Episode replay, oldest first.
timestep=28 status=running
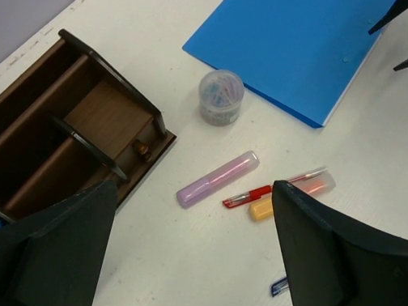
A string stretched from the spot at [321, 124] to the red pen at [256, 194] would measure 13.5 centimetres.
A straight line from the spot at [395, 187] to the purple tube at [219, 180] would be 23.4 centimetres long.
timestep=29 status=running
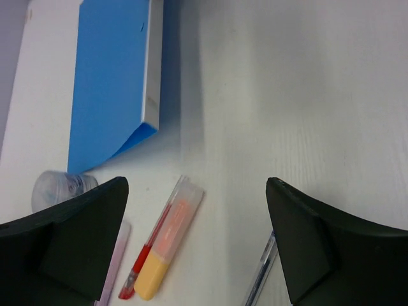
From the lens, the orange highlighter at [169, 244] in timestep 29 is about 23.1 centimetres away.
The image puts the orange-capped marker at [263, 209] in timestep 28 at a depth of 39.0 centimetres.
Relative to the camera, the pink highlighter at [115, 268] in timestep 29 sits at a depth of 27.2 centimetres.
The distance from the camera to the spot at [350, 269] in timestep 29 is 6.4 centimetres.
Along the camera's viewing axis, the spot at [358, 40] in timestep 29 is 18.9 centimetres out.
